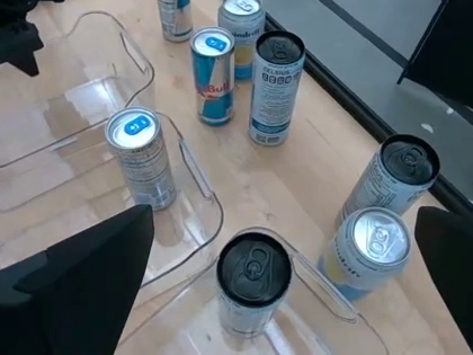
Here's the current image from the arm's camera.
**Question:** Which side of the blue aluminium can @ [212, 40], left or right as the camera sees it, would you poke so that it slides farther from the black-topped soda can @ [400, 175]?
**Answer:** Right

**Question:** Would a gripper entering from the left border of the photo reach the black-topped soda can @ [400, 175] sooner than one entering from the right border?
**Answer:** No

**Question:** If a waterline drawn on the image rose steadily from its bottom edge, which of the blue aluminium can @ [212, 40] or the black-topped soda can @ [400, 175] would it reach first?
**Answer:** The black-topped soda can

